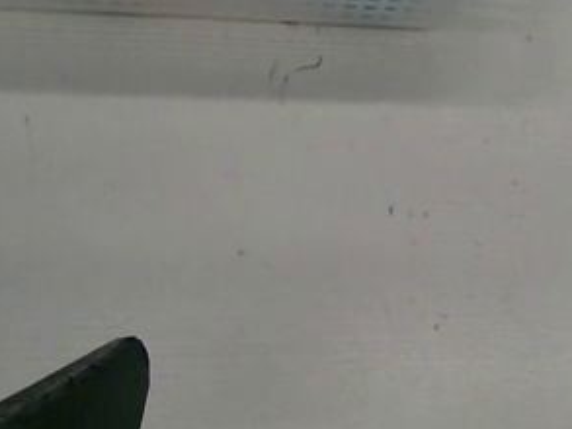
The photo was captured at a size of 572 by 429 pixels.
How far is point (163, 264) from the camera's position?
1.225ft

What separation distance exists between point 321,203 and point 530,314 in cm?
11.9

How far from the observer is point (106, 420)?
0.134m

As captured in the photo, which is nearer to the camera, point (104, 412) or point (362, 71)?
point (104, 412)

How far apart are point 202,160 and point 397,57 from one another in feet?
0.392

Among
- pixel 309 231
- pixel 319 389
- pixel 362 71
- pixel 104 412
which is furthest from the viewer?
pixel 362 71

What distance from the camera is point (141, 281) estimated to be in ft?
1.215

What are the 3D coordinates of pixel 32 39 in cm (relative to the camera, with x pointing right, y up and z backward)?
(-12.6, 8.8, -40.9)

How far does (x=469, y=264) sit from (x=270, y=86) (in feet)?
0.455

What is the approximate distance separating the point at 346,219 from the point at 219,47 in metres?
0.114

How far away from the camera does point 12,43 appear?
1.339 feet

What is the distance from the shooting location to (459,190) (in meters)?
0.389

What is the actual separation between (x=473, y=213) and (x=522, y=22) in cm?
12.3

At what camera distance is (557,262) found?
0.377 metres

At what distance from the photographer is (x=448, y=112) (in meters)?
0.404

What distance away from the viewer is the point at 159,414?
1.152 feet

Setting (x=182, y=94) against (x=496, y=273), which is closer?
(x=496, y=273)

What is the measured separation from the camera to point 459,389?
356 millimetres

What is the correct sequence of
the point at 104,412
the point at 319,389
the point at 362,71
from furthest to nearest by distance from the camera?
the point at 362,71 → the point at 319,389 → the point at 104,412

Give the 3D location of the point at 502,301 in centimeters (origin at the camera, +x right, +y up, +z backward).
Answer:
(10.9, -4.4, -37.0)

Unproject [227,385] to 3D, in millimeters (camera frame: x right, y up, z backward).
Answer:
(-26, -78, -356)

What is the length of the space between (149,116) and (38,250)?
8.4 centimetres

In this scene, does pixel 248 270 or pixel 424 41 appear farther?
pixel 424 41
